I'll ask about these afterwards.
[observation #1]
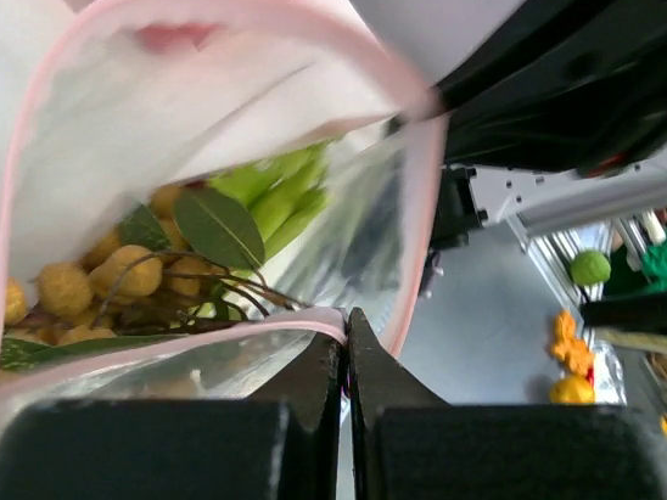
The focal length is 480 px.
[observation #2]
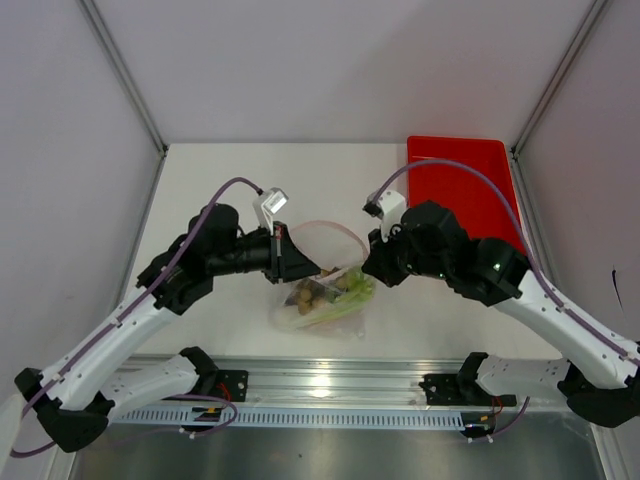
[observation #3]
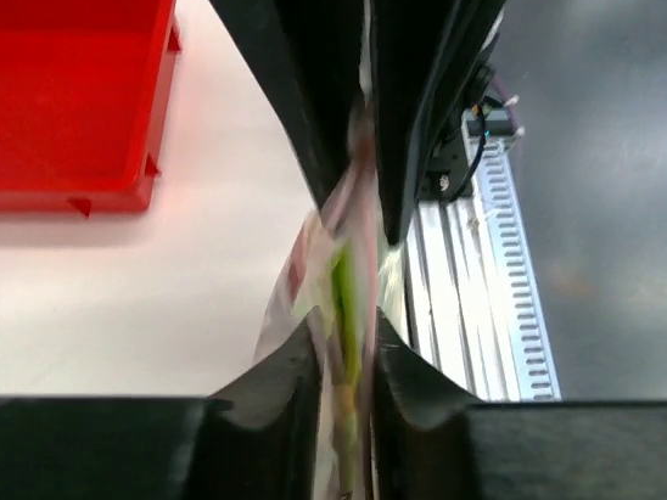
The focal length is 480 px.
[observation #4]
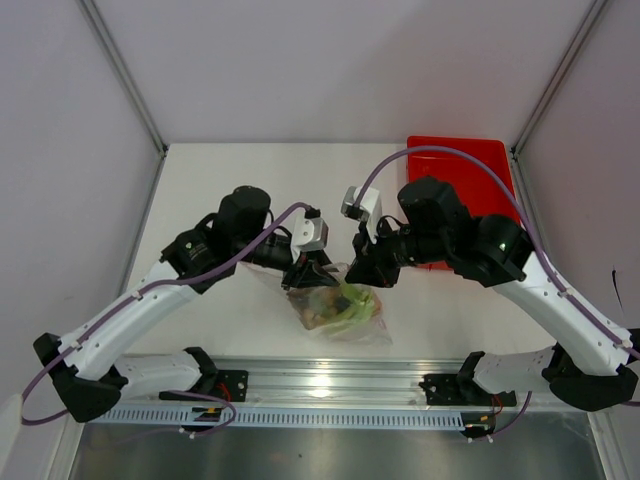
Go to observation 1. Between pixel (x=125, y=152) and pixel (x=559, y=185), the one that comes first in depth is pixel (x=125, y=152).
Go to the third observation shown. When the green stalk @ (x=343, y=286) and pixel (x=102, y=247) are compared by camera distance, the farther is pixel (x=102, y=247).
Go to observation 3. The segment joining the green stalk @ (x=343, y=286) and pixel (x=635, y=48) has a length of 68.5 cm.
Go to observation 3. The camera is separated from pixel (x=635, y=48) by 61.2 cm.
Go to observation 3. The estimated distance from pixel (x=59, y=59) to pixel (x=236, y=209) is 31.3 cm.
